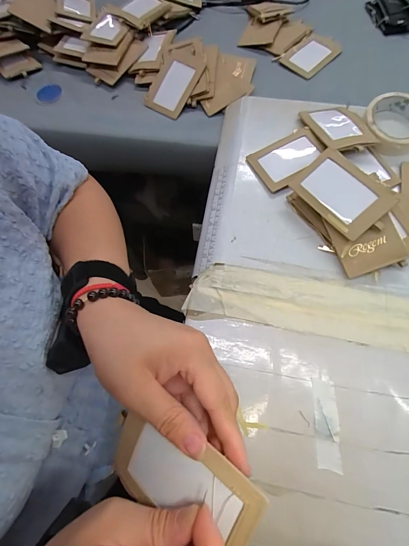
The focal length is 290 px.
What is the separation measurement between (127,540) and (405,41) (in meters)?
0.911

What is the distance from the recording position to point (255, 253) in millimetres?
385

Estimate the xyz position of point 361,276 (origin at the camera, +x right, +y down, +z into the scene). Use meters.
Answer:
(0.197, 0.004, 0.366)

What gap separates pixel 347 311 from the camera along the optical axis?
353mm

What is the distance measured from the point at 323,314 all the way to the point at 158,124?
0.415 m

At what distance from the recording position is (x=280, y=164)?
565mm

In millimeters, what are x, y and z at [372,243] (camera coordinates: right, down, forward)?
(205, -35, 358)

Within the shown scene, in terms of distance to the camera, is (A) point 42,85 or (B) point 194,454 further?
(A) point 42,85

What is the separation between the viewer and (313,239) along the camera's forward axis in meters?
0.391

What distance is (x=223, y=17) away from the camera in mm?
644

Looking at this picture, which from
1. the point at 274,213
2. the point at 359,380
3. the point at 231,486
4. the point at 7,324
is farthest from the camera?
the point at 274,213

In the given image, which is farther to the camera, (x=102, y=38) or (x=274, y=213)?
(x=102, y=38)

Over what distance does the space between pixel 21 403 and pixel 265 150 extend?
1.362 ft

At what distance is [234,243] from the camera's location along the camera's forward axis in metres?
0.393

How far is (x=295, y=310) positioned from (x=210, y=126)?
358 millimetres

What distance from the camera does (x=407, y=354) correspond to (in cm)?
33.4

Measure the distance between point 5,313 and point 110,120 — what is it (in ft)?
1.394

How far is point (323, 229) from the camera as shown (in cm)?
38.3

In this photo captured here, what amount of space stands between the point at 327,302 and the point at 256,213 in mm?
150

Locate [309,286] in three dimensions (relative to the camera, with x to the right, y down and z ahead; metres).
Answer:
(0.132, 0.017, 0.367)

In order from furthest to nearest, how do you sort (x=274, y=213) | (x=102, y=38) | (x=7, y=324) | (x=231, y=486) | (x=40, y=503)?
1. (x=102, y=38)
2. (x=274, y=213)
3. (x=40, y=503)
4. (x=7, y=324)
5. (x=231, y=486)

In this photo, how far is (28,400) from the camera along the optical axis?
23.6 cm

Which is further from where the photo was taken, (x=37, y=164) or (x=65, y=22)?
(x=65, y=22)
